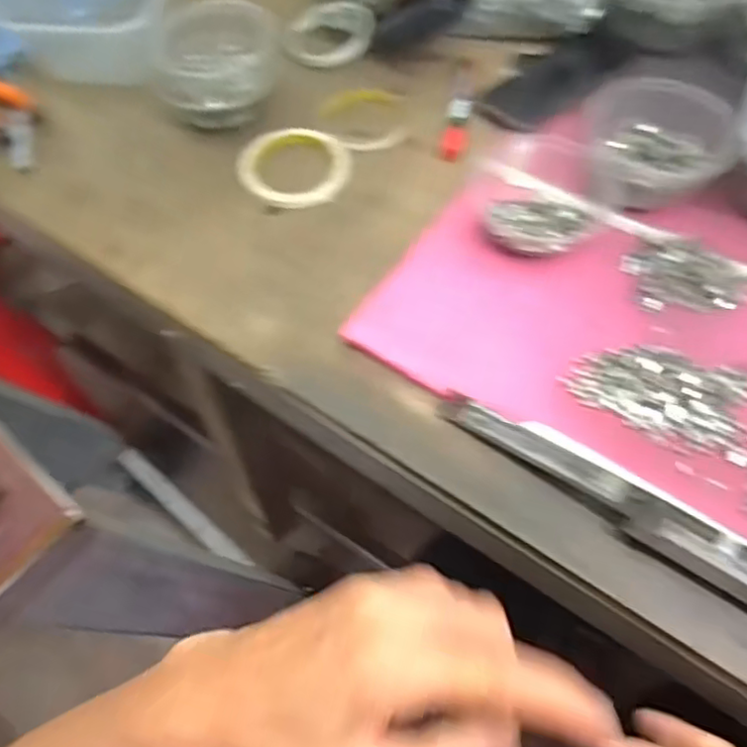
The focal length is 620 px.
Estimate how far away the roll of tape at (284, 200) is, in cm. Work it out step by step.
Edges: (235, 167), (353, 167)
Actual size ~ 11.1 cm
Size in pixels = 353 - 235 = 118 px
Distance from the camera = focal length * actual size / size in pixels = 620 * 11.1 / 118 = 58.3 cm
